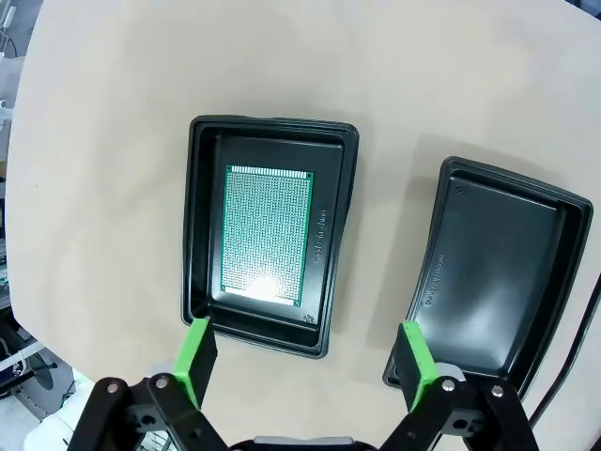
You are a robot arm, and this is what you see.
The surface at (80, 47) lies at a distance from the surface at (402, 180) of about 0.419 m.
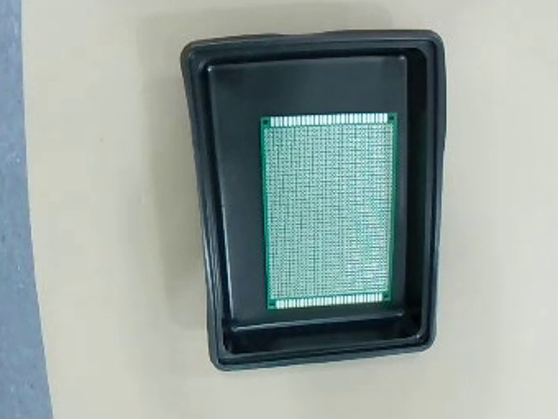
The surface at (425, 314) lies at a distance from the surface at (100, 303) of about 0.204 m.
